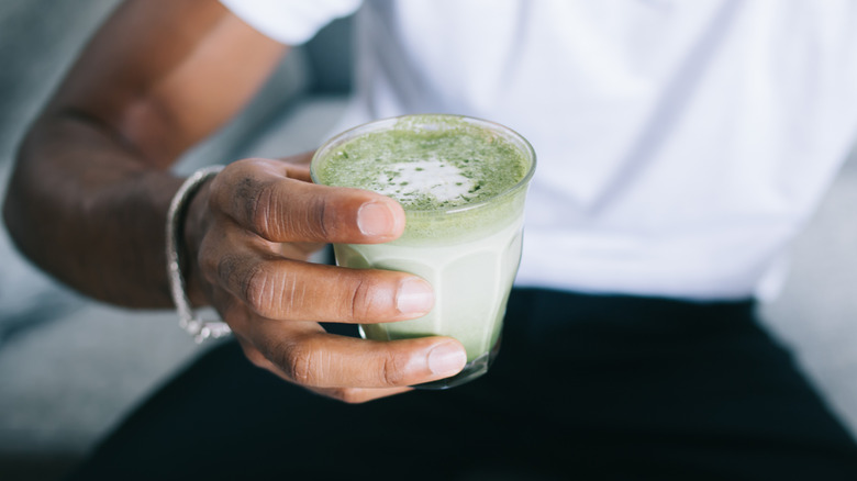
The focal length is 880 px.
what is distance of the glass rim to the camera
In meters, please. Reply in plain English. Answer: That's 0.35 m.
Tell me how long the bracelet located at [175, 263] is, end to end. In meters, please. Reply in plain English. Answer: Around 0.07 m, longest side.
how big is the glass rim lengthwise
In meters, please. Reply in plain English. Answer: around 0.08 m
